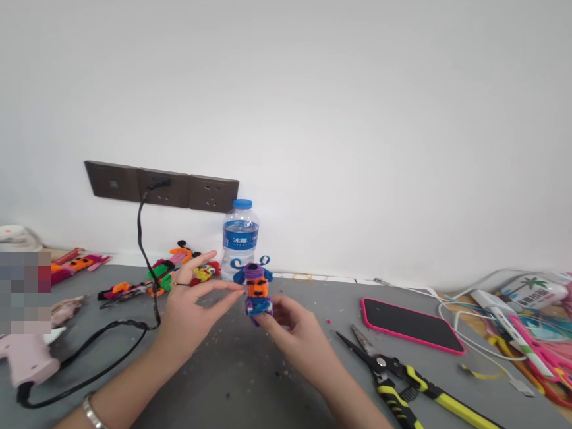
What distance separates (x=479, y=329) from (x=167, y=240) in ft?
2.145

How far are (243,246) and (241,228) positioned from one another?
4.3 centimetres

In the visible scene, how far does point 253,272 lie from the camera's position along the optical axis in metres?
0.276

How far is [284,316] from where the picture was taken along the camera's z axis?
12.01 inches

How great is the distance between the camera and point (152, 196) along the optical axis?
1.107 feet

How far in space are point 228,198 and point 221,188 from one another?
0.027 m

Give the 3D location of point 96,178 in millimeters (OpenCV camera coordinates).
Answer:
(-320, -81, 305)

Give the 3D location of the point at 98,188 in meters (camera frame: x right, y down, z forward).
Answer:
(-0.326, -0.060, 0.316)

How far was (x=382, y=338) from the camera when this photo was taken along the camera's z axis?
1.187 ft

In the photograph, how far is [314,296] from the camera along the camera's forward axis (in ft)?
1.373

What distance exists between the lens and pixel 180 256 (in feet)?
1.320

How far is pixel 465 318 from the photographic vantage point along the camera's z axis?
45.5 cm

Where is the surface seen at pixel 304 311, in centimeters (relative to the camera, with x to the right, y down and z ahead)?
(2.1, 16.2, 26.5)

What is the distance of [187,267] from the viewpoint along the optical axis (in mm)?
262

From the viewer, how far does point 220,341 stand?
11.48 inches

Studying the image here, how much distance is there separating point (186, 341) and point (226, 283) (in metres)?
0.086
